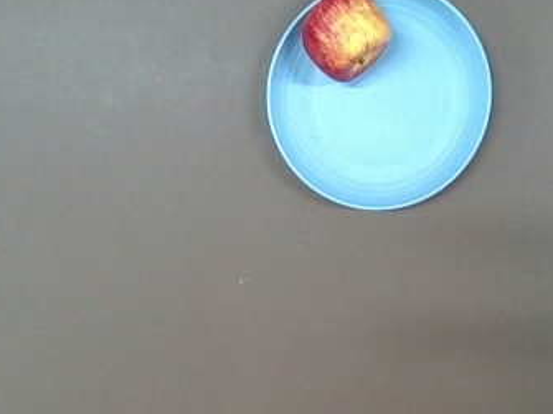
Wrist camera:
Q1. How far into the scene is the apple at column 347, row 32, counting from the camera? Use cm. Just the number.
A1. 51.0

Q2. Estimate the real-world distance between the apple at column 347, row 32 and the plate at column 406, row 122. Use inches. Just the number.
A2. 4.4

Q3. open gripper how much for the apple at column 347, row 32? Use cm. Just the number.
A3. 6.8

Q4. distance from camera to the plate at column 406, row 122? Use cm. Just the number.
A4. 58.9

